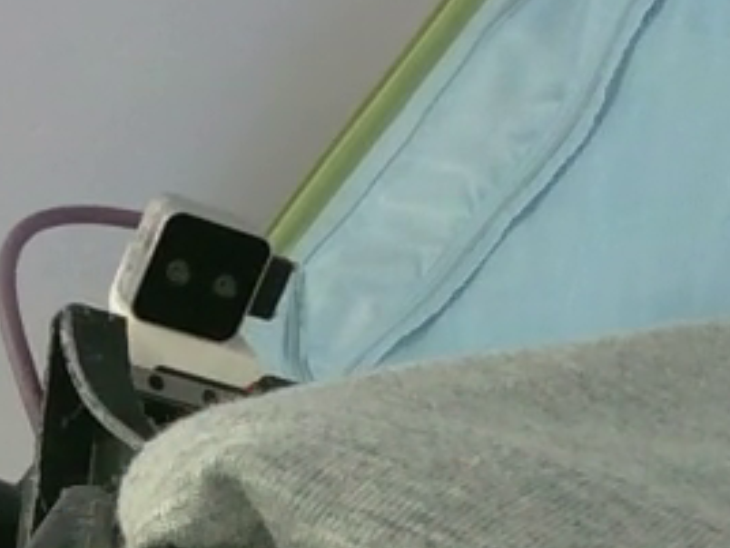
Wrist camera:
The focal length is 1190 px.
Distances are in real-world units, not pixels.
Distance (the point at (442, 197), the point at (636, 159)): 5.3 in
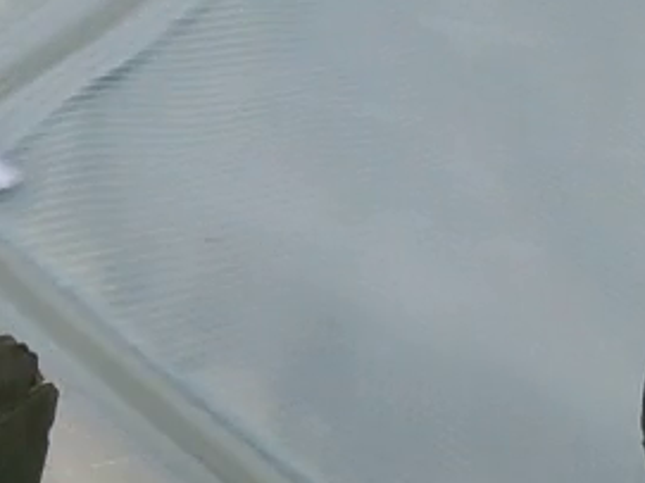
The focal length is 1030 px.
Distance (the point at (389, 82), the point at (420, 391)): 4.5 in
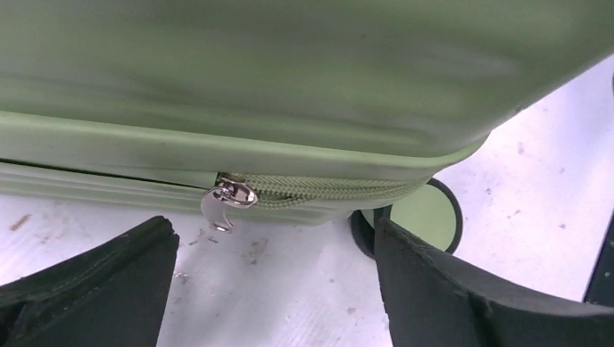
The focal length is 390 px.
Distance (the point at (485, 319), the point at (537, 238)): 11.6 in
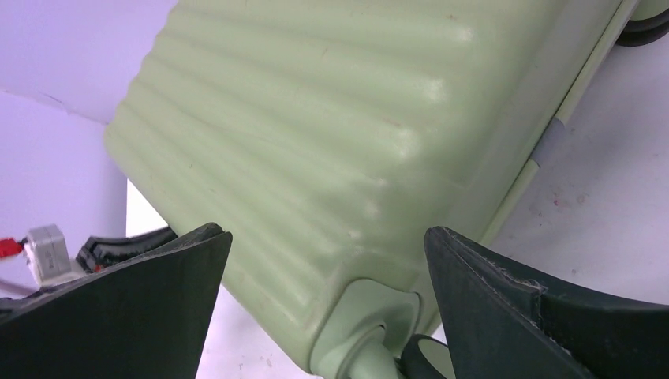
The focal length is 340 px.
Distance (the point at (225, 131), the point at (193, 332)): 5.9 in
